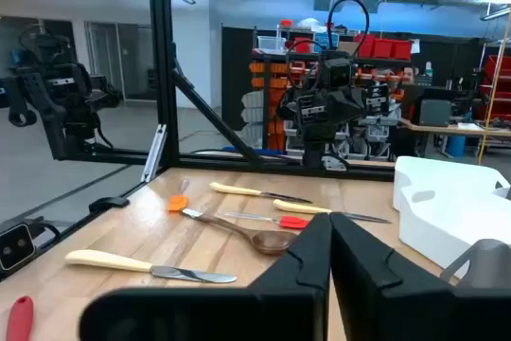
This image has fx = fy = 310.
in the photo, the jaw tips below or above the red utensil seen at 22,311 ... Above
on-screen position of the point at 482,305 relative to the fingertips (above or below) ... Below
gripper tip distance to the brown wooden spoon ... 33.4 cm
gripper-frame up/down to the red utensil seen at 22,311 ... Down 17.2 cm
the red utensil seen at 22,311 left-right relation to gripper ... Left
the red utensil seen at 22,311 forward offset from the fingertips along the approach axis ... 13.1 cm
